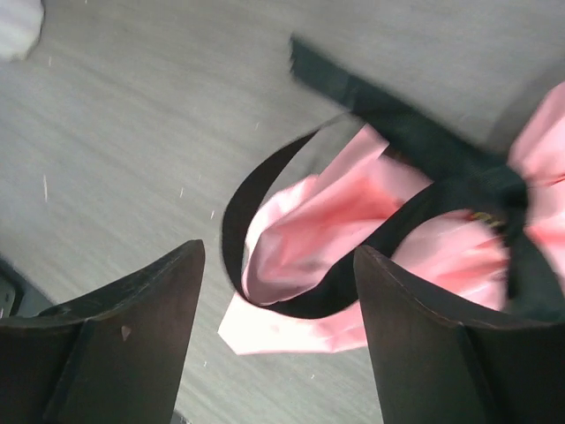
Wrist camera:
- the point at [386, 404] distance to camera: 103 mm.
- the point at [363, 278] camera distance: 132 mm.
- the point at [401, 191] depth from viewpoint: 170 mm.
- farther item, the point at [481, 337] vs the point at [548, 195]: The point at [548, 195].
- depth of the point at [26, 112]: 352 mm.
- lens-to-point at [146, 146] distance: 297 mm.
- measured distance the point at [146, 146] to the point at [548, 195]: 282 mm.
